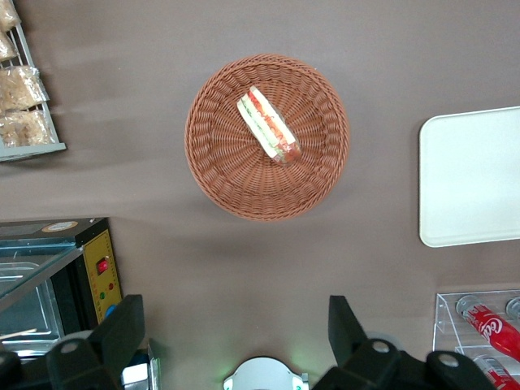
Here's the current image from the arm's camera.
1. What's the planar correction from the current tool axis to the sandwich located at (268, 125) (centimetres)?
2.4 cm right, 11.2 cm up
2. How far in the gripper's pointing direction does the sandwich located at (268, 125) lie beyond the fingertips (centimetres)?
approximately 36.6 cm
